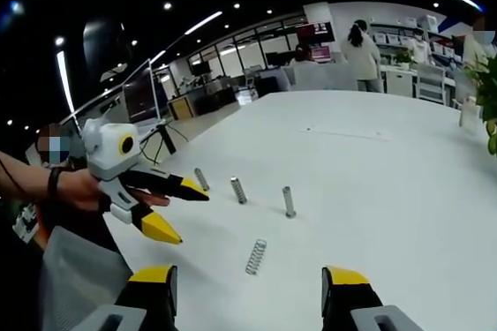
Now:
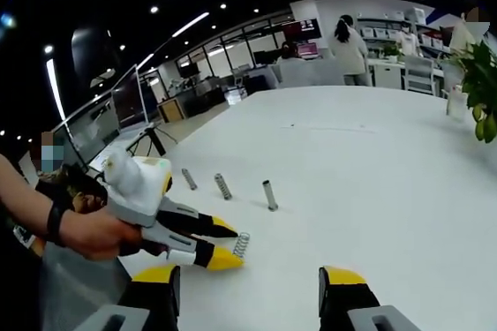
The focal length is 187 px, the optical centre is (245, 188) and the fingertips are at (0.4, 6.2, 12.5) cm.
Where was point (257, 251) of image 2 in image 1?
[272, 258]
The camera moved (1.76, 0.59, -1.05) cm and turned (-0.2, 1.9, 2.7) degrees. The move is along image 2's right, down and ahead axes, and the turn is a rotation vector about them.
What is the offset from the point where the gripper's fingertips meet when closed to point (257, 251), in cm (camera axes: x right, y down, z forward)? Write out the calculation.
Same point in image 1: (272, 258)
Lens distortion: too large to triangulate
Depth by eye ≈ 26.5 cm
Right of the camera ≈ 1.7 cm
Down from the camera ≈ 9.3 cm
Offset = (right, down, depth) - fingertips = (1.7, 9.3, 26.5) - (0.4, 6.2, 12.5) = (1.3, 3.1, 14.0) cm
Between the fingers? no
